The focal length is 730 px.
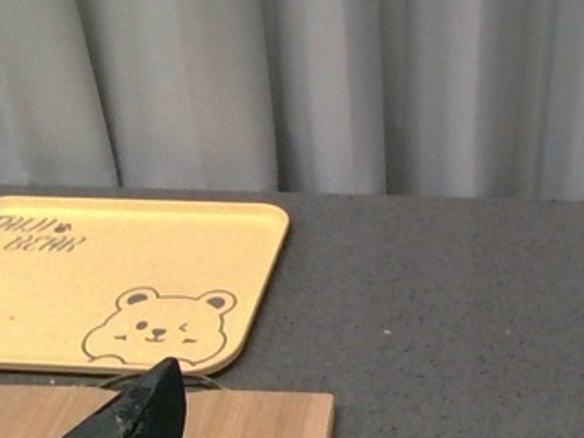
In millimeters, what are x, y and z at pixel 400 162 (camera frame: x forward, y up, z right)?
(754, 59, 113)

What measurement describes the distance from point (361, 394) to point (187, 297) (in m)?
0.178

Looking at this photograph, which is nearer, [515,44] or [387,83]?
[515,44]

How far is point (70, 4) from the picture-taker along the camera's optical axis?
2.262ft

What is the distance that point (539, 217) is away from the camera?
67.0 cm

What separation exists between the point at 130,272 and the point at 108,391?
15.9 cm

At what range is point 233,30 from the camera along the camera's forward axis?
0.674 m

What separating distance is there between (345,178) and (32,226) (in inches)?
11.72

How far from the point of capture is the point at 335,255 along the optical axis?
645mm

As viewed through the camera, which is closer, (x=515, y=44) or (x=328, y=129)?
(x=515, y=44)

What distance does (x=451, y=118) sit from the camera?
0.693 m

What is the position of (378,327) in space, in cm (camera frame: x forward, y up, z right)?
(55.1, -8.2, 6.6)

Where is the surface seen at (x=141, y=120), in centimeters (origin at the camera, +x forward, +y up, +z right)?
(74.6, 9.7, -14.4)

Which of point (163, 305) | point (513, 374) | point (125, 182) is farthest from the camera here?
point (125, 182)

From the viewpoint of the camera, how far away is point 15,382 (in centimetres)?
54.0

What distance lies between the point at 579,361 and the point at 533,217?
8.17 inches

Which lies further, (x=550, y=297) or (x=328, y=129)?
(x=328, y=129)

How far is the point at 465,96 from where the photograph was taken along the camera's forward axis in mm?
670

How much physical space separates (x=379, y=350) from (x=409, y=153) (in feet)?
0.911

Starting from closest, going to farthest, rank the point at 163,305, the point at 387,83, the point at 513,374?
the point at 513,374, the point at 163,305, the point at 387,83

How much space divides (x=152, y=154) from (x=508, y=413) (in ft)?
1.488

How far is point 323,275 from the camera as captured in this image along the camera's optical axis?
24.32 inches

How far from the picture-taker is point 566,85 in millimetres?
663
